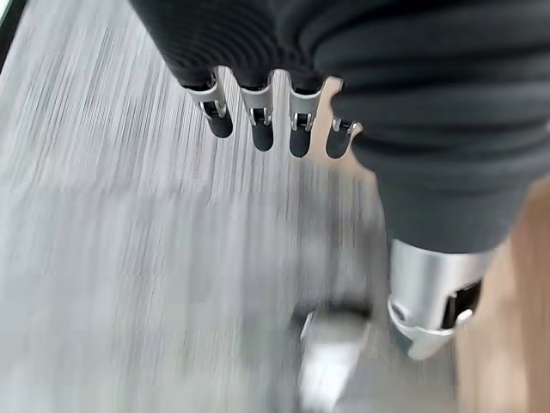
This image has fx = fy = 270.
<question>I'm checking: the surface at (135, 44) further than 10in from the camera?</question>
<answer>yes</answer>
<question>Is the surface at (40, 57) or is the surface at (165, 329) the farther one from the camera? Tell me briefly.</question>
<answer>The surface at (40, 57) is further.</answer>
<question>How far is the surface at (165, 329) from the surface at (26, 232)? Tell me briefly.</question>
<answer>Estimated: 15.4in.</answer>
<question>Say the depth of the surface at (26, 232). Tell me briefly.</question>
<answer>Roughly 24.4in.</answer>
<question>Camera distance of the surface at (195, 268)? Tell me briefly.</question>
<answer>It's 24.6in away.</answer>
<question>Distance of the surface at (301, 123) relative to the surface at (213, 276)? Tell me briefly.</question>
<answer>Just about 20.7in.</answer>
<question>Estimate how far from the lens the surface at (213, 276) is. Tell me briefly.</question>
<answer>Close to 24.6in.</answer>
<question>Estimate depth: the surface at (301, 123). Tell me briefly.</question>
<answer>I'd estimate 6.4in.</answer>
